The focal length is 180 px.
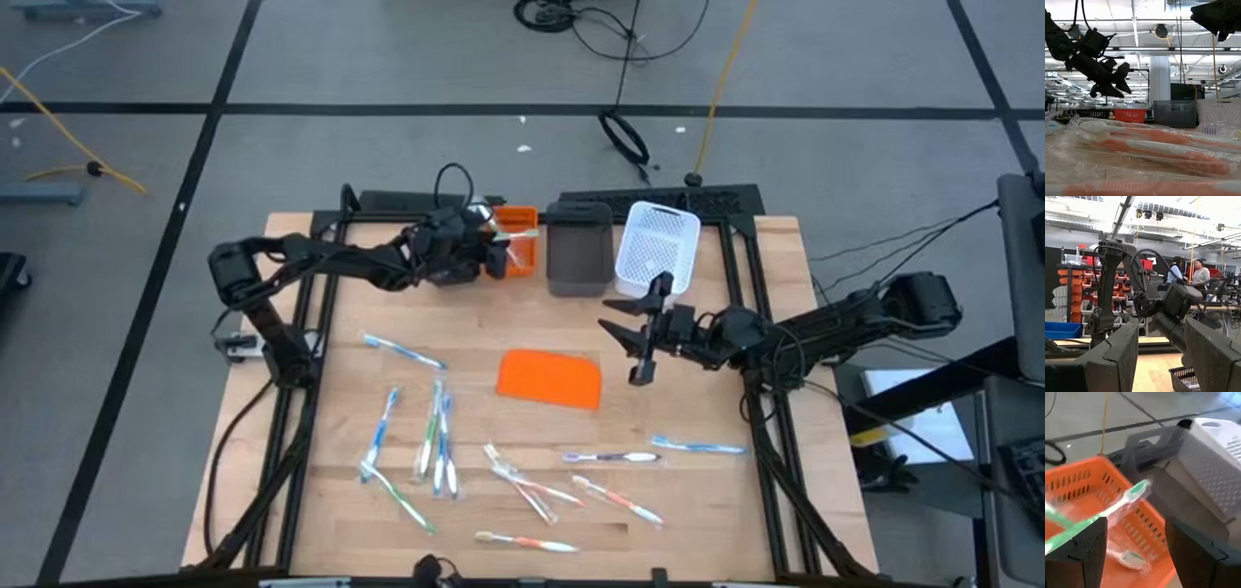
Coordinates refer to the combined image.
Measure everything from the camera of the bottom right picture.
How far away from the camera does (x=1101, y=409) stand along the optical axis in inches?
87.24

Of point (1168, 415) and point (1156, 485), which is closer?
point (1156, 485)

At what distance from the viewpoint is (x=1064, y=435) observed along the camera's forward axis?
1.603 meters

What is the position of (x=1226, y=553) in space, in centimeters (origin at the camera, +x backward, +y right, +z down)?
(-6.6, 2.9, 2.3)

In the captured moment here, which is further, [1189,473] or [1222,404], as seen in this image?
[1222,404]

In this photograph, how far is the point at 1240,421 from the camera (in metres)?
3.619

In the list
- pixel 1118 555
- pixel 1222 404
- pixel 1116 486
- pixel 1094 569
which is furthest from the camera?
pixel 1222 404

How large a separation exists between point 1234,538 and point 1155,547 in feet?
0.497

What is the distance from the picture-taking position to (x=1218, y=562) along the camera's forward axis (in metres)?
0.061

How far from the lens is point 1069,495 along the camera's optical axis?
0.211 meters

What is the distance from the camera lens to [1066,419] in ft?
5.841

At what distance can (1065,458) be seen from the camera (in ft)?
4.394

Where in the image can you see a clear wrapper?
[1123, 501]

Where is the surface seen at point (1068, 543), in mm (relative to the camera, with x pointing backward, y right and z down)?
(-67, -30, 22)

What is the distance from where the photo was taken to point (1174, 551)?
0.310ft

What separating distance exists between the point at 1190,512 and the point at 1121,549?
0.145 m

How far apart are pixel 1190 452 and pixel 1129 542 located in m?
0.193

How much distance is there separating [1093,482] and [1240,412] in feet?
15.038
